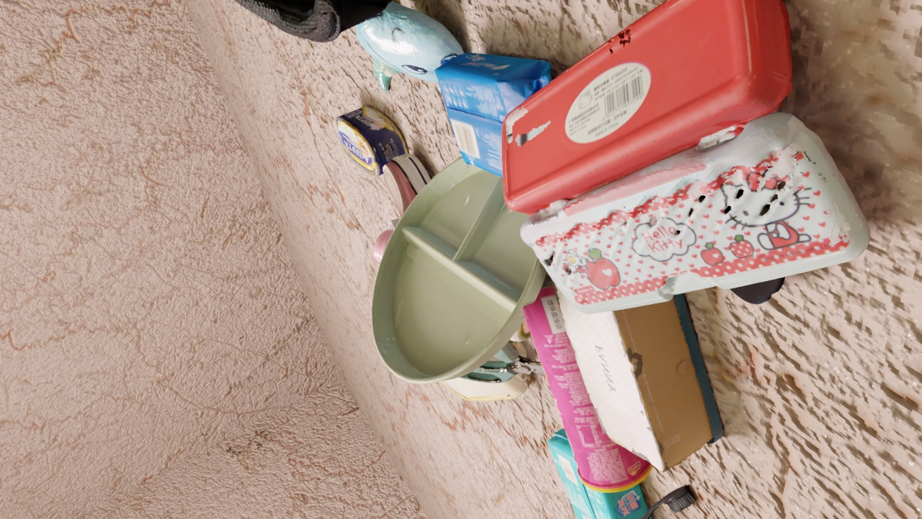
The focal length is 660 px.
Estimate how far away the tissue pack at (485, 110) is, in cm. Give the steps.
Endpoints: (496, 54), (496, 175)
Physical size ≈ 9.6 cm
Size in pixels = 175 - 54 = 121 px
Depth = focal length × physical size / size in pixels = 660 × 9.6 / 121 = 52.4 cm
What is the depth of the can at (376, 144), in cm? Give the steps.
Endpoints: (336, 117), (381, 174)
Physical size ≈ 9.9 cm
Size in pixels = √((381 - 336)² + (174 - 117)²) = 73 px
Depth = focal length × physical size / size in pixels = 660 × 9.9 / 73 = 89.5 cm
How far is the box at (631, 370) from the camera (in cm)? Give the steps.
Endpoints: (559, 293), (721, 435)
Physical size ≈ 16.7 cm
Size in pixels = √((721 - 559)² + (435 - 293)²) = 215 px
Depth = focal length × physical size / size in pixels = 660 × 16.7 / 215 = 51.3 cm
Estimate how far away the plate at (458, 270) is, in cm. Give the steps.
Endpoints: (499, 178), (390, 371)
Physical size ≈ 20.2 cm
Size in pixels = √((499 - 390)² + (371 - 178)²) = 222 px
Depth = focal length × physical size / size in pixels = 660 × 20.2 / 222 = 60.1 cm
